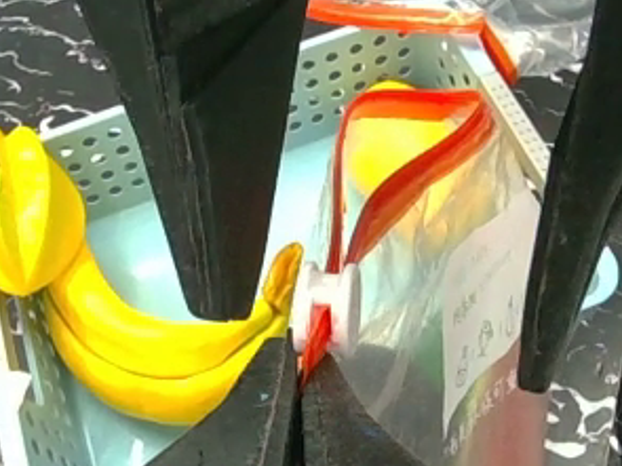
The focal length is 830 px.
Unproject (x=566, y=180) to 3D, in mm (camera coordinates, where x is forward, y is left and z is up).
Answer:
(111, -34, 7)

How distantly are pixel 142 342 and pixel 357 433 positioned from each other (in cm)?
32.1

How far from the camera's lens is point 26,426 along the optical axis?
0.382 m

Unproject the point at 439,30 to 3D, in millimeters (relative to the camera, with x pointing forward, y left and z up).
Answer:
(467, -72, 113)

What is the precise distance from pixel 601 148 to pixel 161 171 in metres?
0.068

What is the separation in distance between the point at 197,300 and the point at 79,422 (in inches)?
13.28

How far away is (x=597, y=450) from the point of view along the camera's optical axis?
1.395ft

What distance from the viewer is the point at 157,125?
0.425 feet

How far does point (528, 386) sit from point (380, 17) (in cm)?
36.4

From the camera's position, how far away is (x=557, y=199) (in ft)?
0.370

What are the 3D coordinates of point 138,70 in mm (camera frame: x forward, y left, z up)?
(124, 26, 24)

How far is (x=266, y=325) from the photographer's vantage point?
43.2cm

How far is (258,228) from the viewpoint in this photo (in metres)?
0.157

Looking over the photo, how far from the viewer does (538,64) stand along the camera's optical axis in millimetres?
557

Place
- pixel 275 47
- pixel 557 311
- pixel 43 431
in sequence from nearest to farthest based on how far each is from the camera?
1. pixel 557 311
2. pixel 275 47
3. pixel 43 431

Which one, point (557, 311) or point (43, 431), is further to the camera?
point (43, 431)

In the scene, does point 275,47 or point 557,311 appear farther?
point 275,47

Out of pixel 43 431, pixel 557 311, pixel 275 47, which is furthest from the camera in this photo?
pixel 43 431

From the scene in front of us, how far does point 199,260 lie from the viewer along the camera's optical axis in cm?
14.2

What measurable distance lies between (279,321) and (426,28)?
0.183 metres

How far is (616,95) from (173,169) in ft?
0.222

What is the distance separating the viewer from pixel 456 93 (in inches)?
18.27
